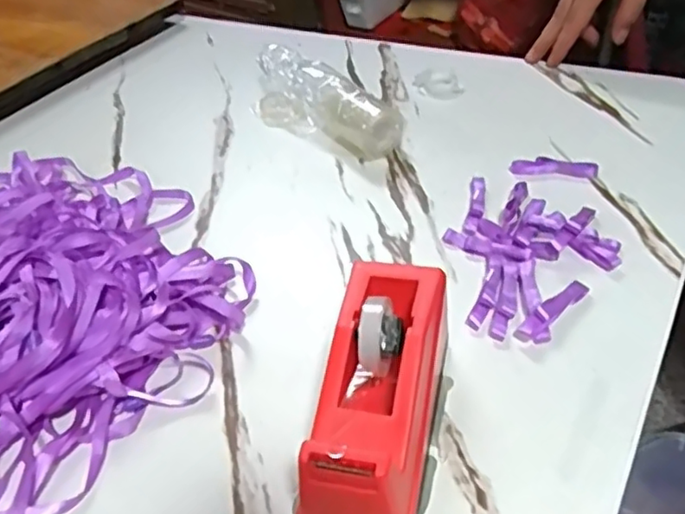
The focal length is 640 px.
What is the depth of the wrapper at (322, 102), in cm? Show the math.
Edge pixels: (260, 78), (401, 138)
Actual span ≈ 16.0 cm
Span in the image = sqrt((401 - 260)^2 + (138 - 78)^2) = 153 px
Distance from the camera = focal length * actual span / span in the image = 640 * 16.0 / 153 = 66.9 cm
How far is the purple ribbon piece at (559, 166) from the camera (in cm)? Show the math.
Edge pixels: (510, 164), (598, 169)
Actual span ≈ 7.6 cm
Span in the image = sqrt((598 - 510)^2 + (169 - 164)^2) = 88 px
Distance from the camera = focal length * actual span / span in the image = 640 * 7.6 / 88 = 55.3 cm
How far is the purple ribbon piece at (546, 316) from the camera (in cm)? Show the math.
Edge pixels: (577, 281), (525, 342)
Actual span ≈ 5.4 cm
Span in the image = sqrt((577 - 525)^2 + (342 - 281)^2) = 80 px
Distance from the camera = focal length * actual span / span in the image = 640 * 5.4 / 80 = 43.2 cm
